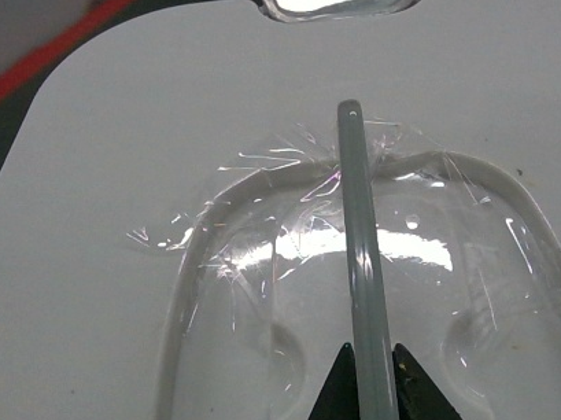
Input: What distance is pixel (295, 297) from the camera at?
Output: 0.131 m
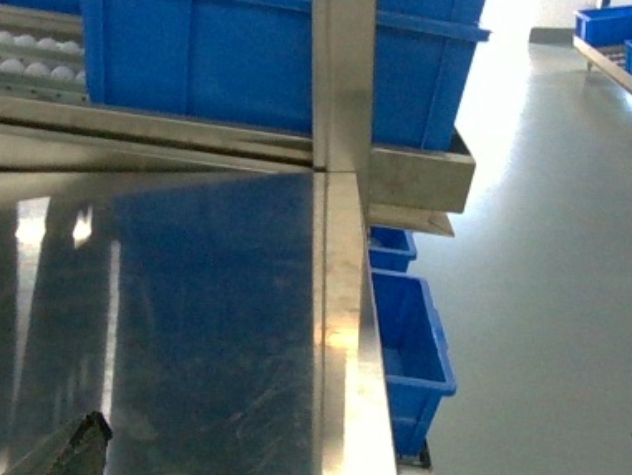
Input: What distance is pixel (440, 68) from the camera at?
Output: 0.781 m
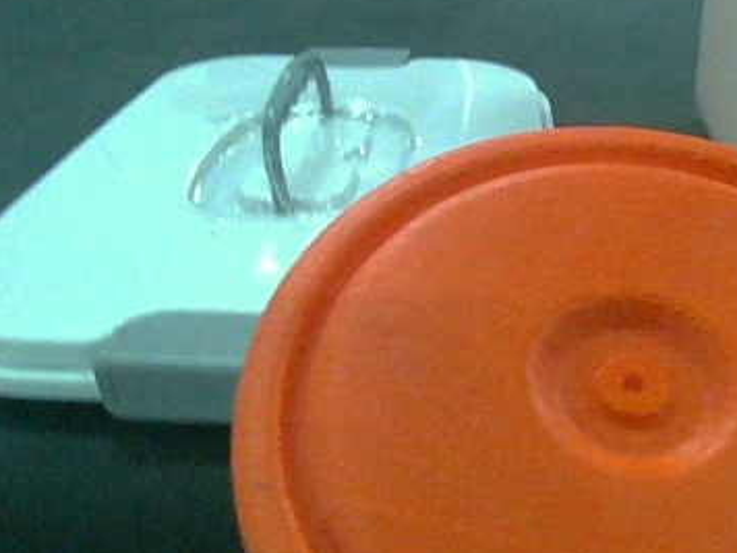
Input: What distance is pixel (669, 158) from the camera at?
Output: 0.065 m
